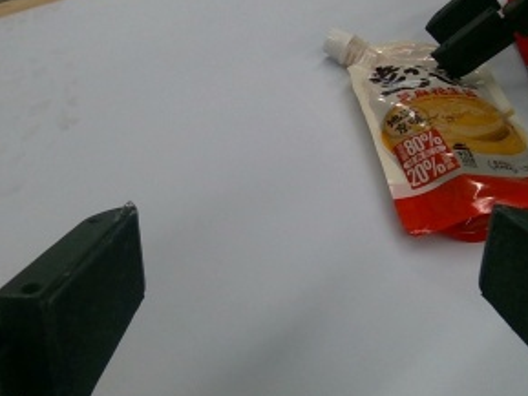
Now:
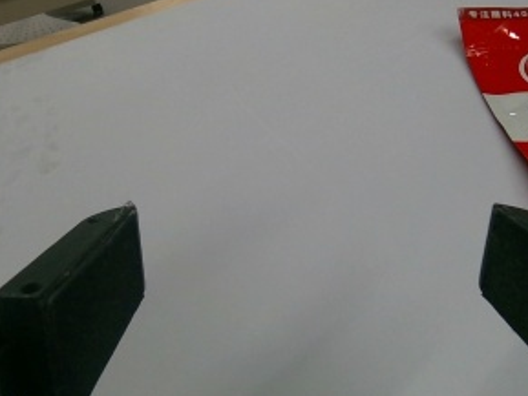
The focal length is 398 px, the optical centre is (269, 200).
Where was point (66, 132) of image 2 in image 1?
[86, 87]
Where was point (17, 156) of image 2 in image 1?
[35, 110]
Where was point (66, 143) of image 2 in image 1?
[86, 98]
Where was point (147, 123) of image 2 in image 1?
[170, 81]
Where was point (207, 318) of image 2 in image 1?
[235, 286]
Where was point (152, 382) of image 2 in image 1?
[179, 347]
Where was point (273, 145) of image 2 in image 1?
[303, 110]
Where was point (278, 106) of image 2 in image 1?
[309, 70]
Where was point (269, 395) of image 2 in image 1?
[300, 366]
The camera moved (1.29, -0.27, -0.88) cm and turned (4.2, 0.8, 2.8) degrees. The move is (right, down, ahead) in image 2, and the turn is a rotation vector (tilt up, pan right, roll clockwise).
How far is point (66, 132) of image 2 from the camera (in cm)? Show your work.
Match in image 1: (86, 87)
Lens distortion: small
With the camera's turn undone = (86, 87) rotated by (-4.2, -0.8, -2.8) degrees = (78, 126)
Disparity in x = 78 - 66 = 12 px
Pixels from centre = 78 - 269 = -191 px
Depth = (focal length × move right - pixels from centre × move ahead) / disparity = (398 × 1.29 - (-191) × (-0.88)) / 12 = (513.42 - 168.08) / 12 = 345.34 / 12 = 28.8 cm
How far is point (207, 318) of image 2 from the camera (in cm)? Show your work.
Match in image 1: (235, 286)
Lens distortion: small
With the camera's turn undone = (235, 286) rotated by (-4.2, -0.8, -2.8) degrees = (234, 319)
Disparity in x = 234 - 207 = 27 px
Pixels from centre = 234 - 269 = -35 px
Depth = (focal length × move right - pixels from centre × move ahead) / disparity = (398 × 1.29 - (-35) × (-0.88)) / 27 = (513.42 - 30.8) / 27 = 482.62 / 27 = 17.9 cm
